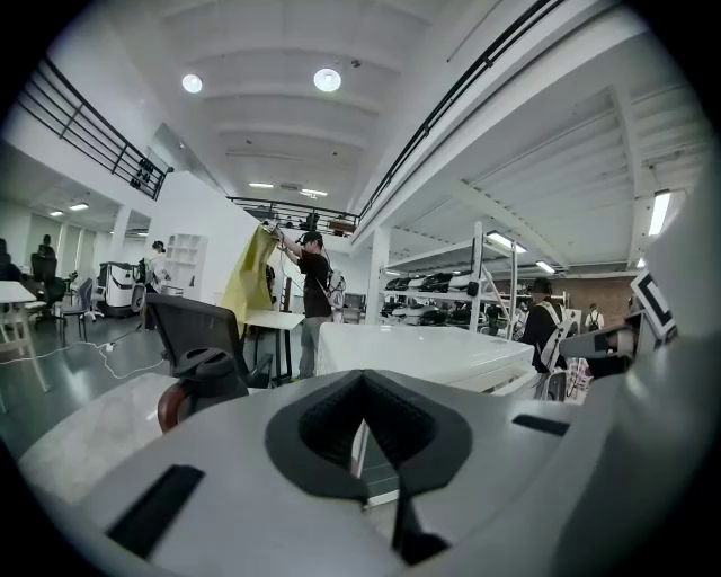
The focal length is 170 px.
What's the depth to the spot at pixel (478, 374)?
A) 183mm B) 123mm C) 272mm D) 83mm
A
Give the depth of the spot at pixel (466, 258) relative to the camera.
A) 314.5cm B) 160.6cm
B
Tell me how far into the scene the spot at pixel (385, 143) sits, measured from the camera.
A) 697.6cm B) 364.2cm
B
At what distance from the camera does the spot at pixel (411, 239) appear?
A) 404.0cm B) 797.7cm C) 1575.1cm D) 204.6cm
A
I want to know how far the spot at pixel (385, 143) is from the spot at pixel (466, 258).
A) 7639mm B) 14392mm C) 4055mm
C
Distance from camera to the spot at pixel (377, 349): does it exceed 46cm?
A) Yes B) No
B
